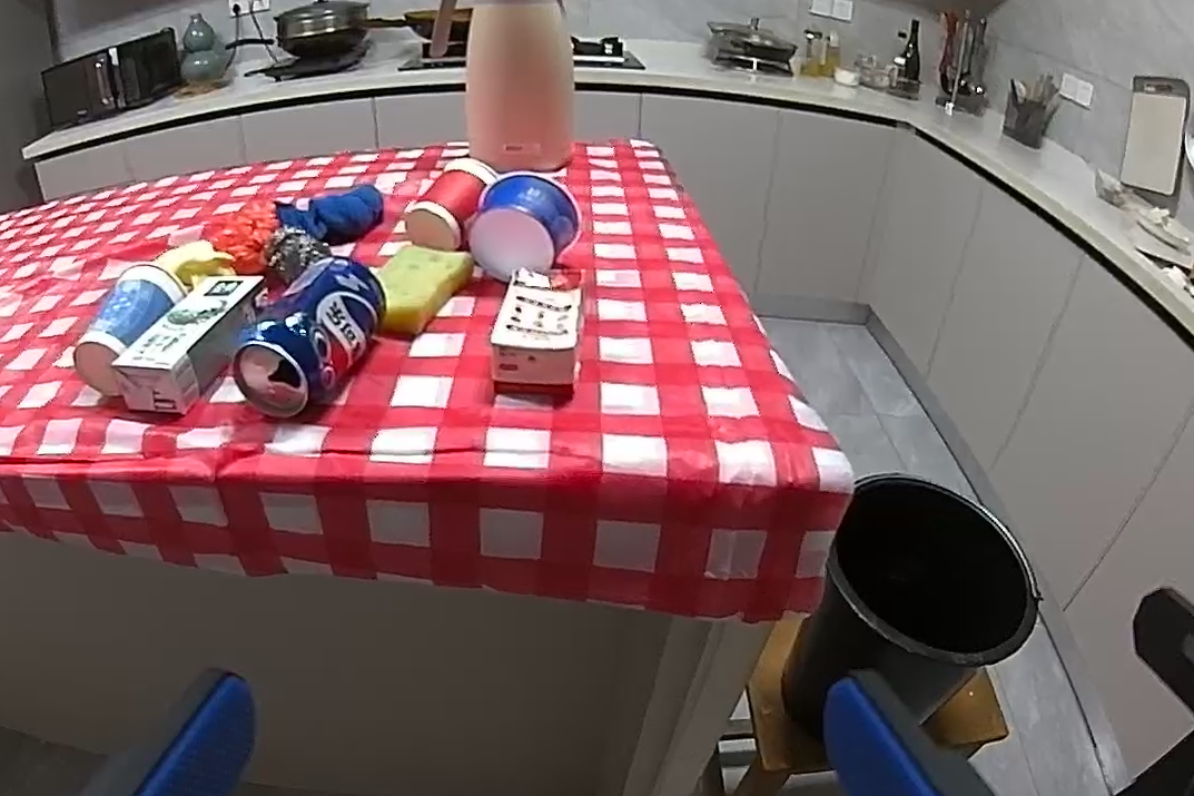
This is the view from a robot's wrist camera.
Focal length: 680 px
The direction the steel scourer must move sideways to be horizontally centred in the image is right.
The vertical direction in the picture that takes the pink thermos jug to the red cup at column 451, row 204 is down.
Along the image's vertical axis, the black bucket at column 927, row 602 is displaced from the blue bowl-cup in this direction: down.
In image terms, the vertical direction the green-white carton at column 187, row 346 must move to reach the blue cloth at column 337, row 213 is up.
